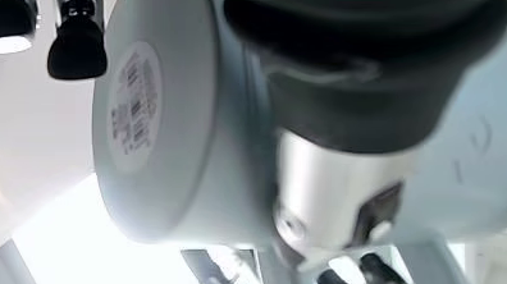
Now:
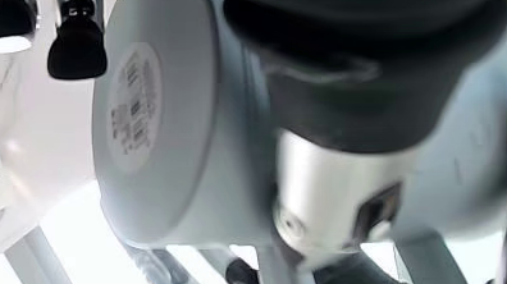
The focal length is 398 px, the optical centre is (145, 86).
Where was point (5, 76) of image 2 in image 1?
out of view
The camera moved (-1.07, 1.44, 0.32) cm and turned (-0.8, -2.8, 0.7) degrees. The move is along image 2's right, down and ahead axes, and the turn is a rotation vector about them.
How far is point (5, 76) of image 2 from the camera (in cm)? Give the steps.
Match in image 1: out of view, so can't triangulate
Depth by eye ≈ 69.0 cm
